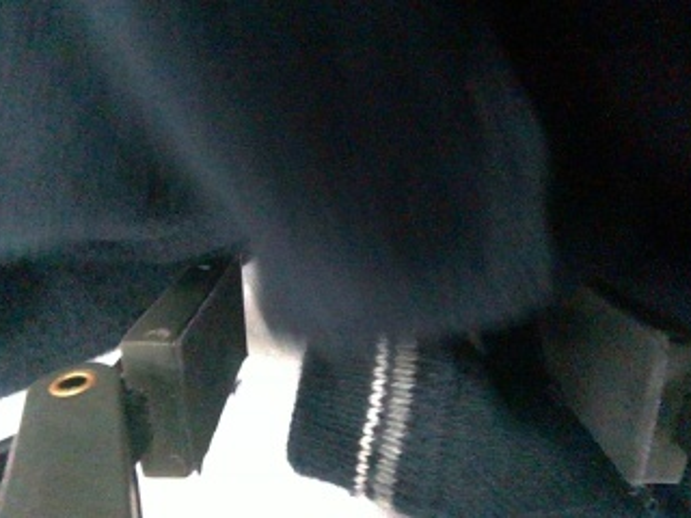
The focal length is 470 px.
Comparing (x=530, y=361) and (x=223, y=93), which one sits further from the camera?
(x=530, y=361)

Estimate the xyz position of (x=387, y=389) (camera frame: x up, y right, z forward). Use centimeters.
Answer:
(-2.4, 0.8, 8.6)

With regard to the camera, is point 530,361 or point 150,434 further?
point 530,361

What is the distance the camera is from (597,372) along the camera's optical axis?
0.09m

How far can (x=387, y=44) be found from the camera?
0.07 metres

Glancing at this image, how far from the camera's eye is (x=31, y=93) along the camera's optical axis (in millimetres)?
74

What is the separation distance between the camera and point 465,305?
7.8cm

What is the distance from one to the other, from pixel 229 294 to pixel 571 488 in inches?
2.90

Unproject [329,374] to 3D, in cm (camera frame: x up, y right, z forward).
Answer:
(-2.2, -0.3, 8.8)

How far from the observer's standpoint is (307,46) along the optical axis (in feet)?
0.21

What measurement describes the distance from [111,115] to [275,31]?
0.111ft

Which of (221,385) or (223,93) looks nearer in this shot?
(223,93)

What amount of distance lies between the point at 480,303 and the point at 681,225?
4.1 cm

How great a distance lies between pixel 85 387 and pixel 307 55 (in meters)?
0.06

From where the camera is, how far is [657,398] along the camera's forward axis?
0.07m

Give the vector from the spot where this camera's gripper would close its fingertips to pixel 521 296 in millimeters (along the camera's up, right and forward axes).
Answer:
(2, 21, -32)

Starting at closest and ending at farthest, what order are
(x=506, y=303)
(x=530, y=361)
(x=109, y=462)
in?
(x=109, y=462)
(x=506, y=303)
(x=530, y=361)

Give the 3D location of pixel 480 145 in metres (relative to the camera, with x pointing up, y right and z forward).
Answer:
(0.018, 0.021, 0.073)

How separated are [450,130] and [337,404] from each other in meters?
0.05

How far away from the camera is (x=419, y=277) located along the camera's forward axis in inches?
3.02

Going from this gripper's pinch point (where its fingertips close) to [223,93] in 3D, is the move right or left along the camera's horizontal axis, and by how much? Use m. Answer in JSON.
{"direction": "left", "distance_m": 0.026}

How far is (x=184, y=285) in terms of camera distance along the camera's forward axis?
89 mm

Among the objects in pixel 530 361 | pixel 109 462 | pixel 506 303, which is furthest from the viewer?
pixel 530 361

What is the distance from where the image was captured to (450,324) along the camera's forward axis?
79mm

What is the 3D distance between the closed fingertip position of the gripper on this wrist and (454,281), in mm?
36

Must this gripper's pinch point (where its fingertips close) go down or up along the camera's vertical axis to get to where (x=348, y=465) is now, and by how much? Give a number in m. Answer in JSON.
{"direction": "down", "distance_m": 0.030}
